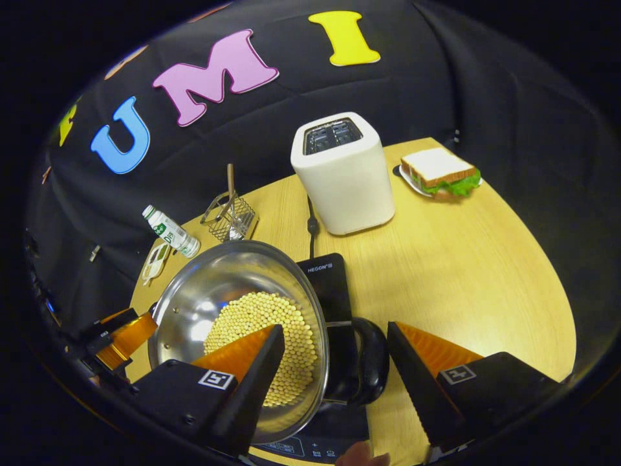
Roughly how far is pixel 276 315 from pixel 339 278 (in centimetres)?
9.6

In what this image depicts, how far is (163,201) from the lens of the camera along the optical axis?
0.708 m

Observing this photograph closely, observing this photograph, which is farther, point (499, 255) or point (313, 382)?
point (499, 255)

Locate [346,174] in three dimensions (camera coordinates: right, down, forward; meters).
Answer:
(0.046, -0.088, 0.265)

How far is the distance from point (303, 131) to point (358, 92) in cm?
35.4

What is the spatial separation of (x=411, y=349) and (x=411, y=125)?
810 millimetres

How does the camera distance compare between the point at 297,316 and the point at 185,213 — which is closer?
the point at 297,316

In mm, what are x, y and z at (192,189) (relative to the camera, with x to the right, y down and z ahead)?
(-476, -197, 727)

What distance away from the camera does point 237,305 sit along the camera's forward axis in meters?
0.279

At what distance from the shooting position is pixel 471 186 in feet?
0.904

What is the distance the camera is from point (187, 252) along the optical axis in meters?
0.531

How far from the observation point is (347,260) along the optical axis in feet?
1.070

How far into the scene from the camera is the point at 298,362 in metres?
0.176

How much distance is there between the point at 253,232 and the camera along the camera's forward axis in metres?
0.490

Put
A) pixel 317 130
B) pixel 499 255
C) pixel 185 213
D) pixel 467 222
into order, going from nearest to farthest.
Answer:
pixel 499 255
pixel 467 222
pixel 317 130
pixel 185 213

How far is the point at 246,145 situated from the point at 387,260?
626mm

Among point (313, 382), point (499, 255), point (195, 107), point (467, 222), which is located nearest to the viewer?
point (313, 382)

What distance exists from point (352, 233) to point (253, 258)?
0.609ft

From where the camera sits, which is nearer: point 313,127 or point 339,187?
point 339,187

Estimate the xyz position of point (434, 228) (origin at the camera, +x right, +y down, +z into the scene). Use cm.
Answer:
(19.9, -1.0, 29.6)

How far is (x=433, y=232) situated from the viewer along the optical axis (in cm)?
29.1

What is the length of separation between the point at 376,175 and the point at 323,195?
0.269ft

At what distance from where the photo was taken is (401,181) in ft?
1.340
